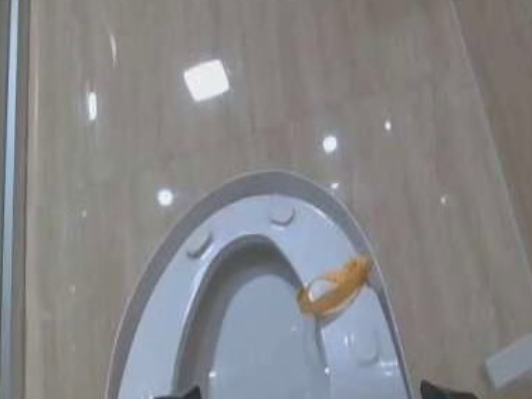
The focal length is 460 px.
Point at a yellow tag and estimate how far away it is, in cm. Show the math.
Location: (352, 276)
Edges: (300, 309), (370, 271)
Size in the image = sqrt((370 - 300)**2 + (309 - 271)**2) = 80 px
True size ~ 9.2 cm
Depth = focal length * true size / size in the image = 460 * 9.2 / 80 = 52.9 cm
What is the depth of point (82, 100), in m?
1.148
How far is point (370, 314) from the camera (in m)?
0.539
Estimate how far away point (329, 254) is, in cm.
59.9
